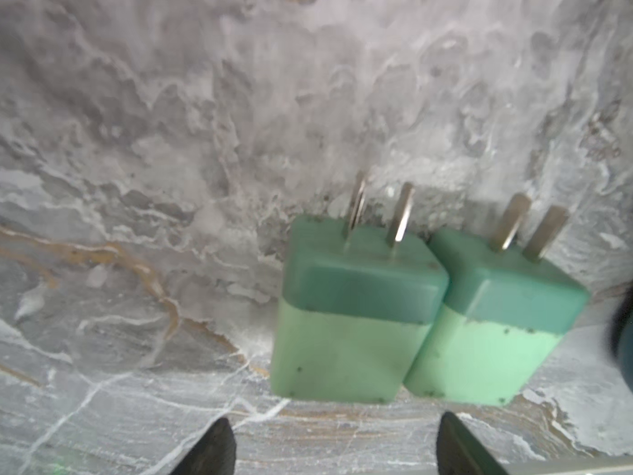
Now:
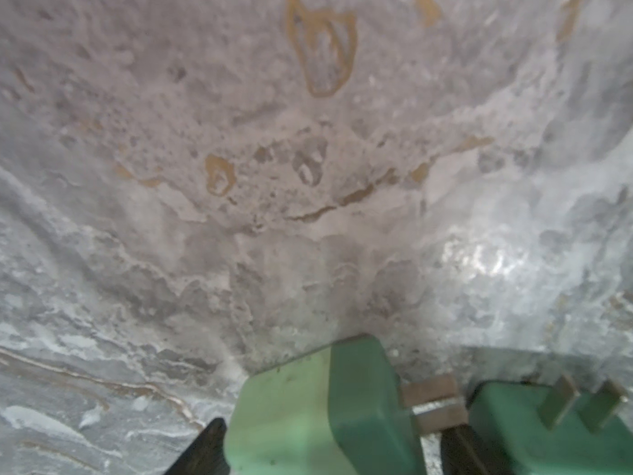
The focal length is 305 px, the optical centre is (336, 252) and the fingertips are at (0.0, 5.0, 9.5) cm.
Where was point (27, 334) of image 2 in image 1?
out of view
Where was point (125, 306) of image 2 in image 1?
[82, 123]
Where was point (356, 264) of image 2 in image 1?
[353, 67]
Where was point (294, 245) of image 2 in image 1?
[289, 37]
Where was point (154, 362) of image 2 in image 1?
[117, 210]
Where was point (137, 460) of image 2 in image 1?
[92, 365]
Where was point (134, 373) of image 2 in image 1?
[90, 228]
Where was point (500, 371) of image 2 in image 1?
[489, 215]
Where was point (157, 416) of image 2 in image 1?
[119, 294]
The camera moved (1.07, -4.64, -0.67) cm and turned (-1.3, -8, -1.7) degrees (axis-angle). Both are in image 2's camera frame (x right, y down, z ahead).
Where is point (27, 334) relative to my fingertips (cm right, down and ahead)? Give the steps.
Same point in image 1: out of view, so can't triangulate
Depth by eye ~ 9.1 cm
Right of the camera ~ -9.3 cm
Down from the camera ~ 2.3 cm
From the fingertips = (right, down, depth) - fingertips = (-9.3, 2.3, 9.1) - (0.0, 5.0, 9.5) = (-9.3, -2.7, -0.4) cm
Is that point where the fingertips would close? no
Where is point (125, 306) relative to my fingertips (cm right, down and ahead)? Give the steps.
Same point in image 1: (82, 123)
Lens distortion: small
Without the rotation = (82, 123) rotated by (1.3, 8, 1.7) degrees = (149, 121)
Parallax in y = 121 - 306 = -185 px
Pixels from centre = 121 - 252 = -131 px
Depth = (focal length * move down - pixels from centre * move ahead) / parallax = (305 * (-4.64) - (-131) * (-0.67)) / (-185) = (-1415.2 - 87.77) / (-185) = -1502.97 / (-185) = 8.1 cm
Right of the camera = (x - centre x) * depth / focal length = (125 - 336) * 8.1 / 305 = -5.6 cm
Down from the camera = (y - centre y) * depth / focal length = (306 - 252) * 8.1 / 305 = 1.4 cm
From the fingertips = (right, down, depth) - fingertips = (-5.6, 1.4, 8.1) - (0.0, 5.0, 9.5) = (-5.6, -3.6, -1.4) cm
Is that point where the fingertips would close? no
